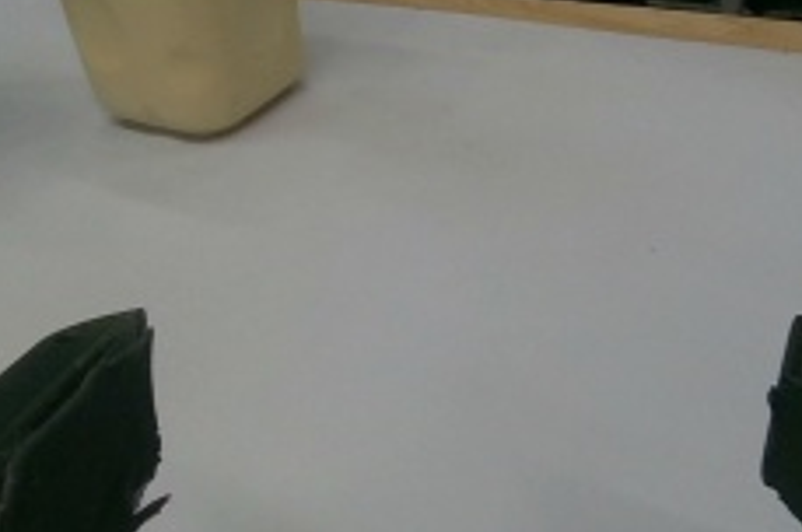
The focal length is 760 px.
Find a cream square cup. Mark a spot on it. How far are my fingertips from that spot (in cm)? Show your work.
Where the fingertips would meet: at (444, 358), depth ≈ 11.2 cm
Cream square cup: at (173, 1), depth ≈ 30.0 cm
Ahead = object depth - fingertip depth = 30.0 - 11.2 = 18.8 cm
Right of the fingertips ≈ -9.2 cm
Down from the fingertips ≈ -13.0 cm
Total distance = √(ahead² + right² + down²) = √(18.8² + (-9.2)² + (-13.0)²) = 24.6 cm
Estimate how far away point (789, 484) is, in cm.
9.0
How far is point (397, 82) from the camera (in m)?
0.375
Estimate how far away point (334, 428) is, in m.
0.206
